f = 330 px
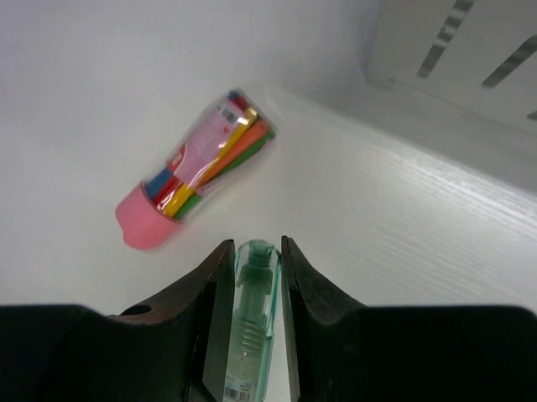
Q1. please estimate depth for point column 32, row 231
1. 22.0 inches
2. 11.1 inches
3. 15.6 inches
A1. 2.

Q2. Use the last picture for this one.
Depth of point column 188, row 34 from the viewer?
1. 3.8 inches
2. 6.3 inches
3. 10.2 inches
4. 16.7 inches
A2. 3.

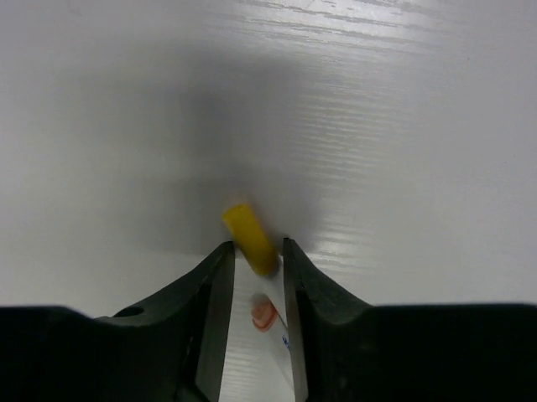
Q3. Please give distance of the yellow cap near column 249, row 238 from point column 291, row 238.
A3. 0.8 inches

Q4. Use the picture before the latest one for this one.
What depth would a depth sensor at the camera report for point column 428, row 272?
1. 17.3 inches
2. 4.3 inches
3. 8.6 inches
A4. 3.

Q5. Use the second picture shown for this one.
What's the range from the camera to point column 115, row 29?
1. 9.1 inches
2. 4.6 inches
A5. 2.

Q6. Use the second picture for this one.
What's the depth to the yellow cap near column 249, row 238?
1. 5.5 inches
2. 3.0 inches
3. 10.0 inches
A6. 1.

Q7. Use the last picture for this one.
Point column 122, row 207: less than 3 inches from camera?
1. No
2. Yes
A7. 1.

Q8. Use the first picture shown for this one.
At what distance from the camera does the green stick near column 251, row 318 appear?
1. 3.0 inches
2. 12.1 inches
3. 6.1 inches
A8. 3.

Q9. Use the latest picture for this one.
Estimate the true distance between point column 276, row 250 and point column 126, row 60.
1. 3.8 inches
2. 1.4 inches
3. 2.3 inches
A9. 1.

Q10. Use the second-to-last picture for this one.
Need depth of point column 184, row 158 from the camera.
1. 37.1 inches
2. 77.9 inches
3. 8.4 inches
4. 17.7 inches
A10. 3.

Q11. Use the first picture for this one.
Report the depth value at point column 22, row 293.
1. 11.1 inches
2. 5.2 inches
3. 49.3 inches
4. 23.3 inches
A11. 1.

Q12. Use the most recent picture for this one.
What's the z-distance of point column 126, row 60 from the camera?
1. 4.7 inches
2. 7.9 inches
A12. 1.

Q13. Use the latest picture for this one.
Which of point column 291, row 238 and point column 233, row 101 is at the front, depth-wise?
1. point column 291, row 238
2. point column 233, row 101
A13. 2.

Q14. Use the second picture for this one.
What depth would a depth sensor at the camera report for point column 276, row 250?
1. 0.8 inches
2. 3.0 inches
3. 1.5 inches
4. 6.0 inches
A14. 4.

